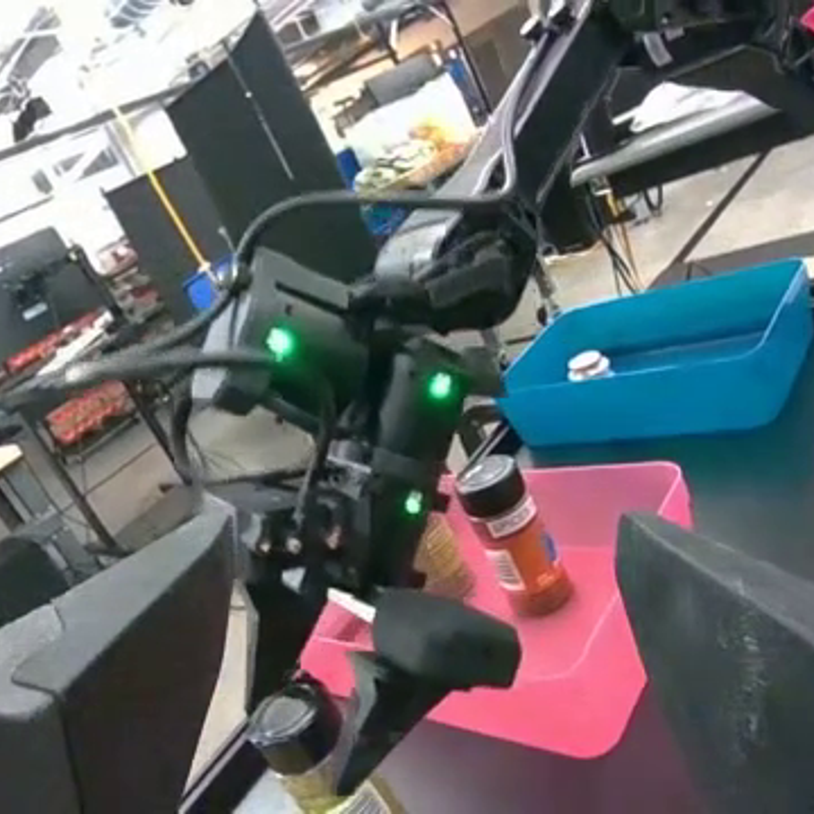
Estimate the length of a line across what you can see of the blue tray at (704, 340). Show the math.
True size ~ 27.3 cm
Opposite edges: (500, 405), (813, 333)
Size in pixels = sqrt((813 - 500)**2 + (405 - 333)**2) = 321 px
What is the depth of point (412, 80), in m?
3.60
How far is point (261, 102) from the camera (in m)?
2.88
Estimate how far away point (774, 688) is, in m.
0.07
